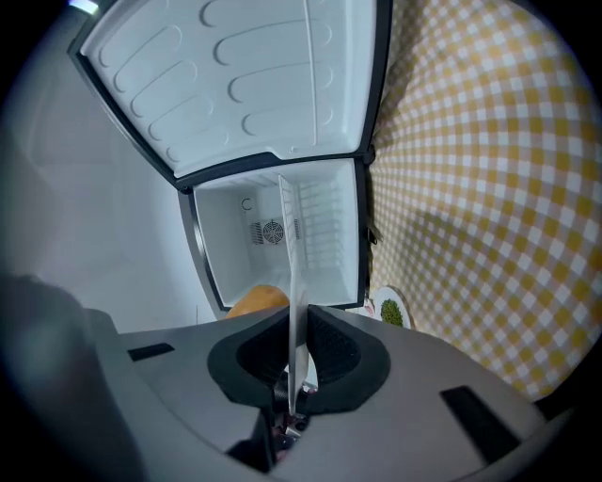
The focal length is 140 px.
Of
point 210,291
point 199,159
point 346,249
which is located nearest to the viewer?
point 199,159

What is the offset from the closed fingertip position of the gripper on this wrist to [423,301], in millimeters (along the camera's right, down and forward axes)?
(189, 43, 59)

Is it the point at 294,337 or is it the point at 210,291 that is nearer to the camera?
the point at 294,337

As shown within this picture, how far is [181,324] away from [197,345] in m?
2.727

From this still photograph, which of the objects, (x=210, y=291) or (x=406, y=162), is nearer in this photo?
(x=406, y=162)

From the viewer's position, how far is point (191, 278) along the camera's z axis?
1.334 meters

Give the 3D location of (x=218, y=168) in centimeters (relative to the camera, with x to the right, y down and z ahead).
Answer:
(-17.4, -14.5, 25.3)

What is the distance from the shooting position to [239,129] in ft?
0.643

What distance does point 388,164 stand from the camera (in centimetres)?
22.8

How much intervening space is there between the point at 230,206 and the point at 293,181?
24.3cm

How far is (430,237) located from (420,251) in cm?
3.0

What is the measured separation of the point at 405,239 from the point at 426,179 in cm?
10.6

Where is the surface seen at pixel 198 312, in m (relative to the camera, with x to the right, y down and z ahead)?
(-1.347, 0.954, 1.463)

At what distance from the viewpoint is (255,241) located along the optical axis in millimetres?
578

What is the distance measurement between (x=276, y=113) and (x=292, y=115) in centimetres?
2.5

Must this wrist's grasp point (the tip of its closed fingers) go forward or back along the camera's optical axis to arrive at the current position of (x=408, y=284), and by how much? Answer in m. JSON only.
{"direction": "forward", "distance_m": 0.100}

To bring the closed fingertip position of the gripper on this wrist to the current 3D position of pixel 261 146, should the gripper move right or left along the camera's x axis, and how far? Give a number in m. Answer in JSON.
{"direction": "left", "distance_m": 0.069}

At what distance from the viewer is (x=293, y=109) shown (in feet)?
0.568

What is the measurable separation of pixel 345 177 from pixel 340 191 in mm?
70

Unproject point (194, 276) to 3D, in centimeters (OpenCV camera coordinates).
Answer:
(-120.1, 42.5, 132.2)

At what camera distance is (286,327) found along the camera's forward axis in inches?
3.40

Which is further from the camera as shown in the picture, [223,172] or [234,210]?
[234,210]

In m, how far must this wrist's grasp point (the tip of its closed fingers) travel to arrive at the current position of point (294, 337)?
0.027

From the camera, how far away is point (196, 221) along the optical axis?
0.350 m

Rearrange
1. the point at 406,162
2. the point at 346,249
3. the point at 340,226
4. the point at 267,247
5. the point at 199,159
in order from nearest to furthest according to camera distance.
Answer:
the point at 406,162, the point at 199,159, the point at 346,249, the point at 340,226, the point at 267,247

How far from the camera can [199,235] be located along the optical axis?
35.9cm

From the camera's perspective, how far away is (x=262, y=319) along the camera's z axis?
8.0 centimetres
